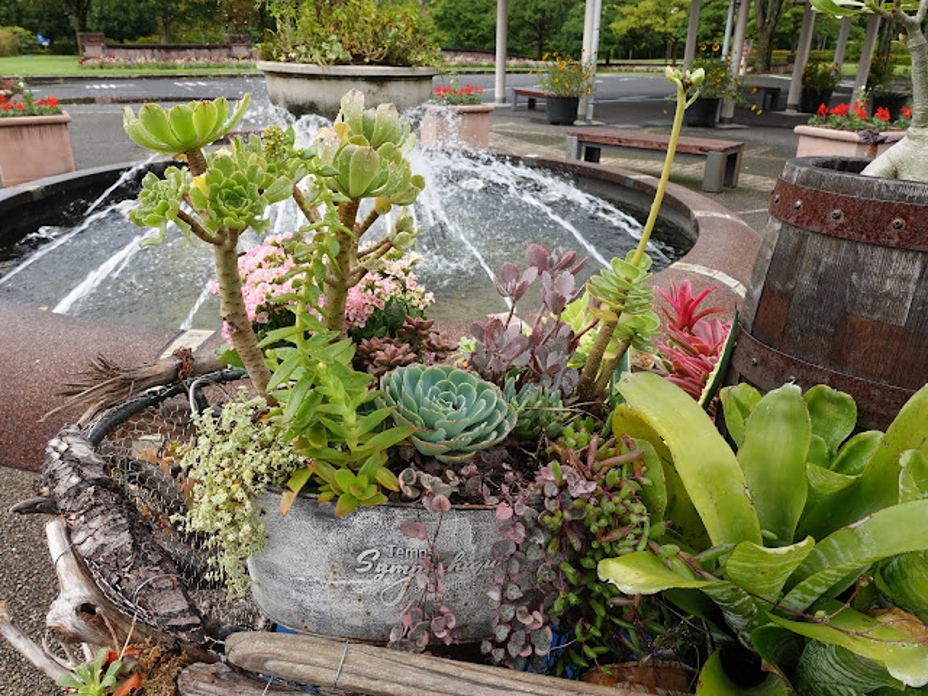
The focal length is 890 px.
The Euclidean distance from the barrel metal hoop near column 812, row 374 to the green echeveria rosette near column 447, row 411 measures 54.8 cm.
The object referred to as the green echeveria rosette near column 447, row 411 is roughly 16.0 cm long.
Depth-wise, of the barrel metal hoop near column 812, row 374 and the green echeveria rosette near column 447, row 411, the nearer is the green echeveria rosette.
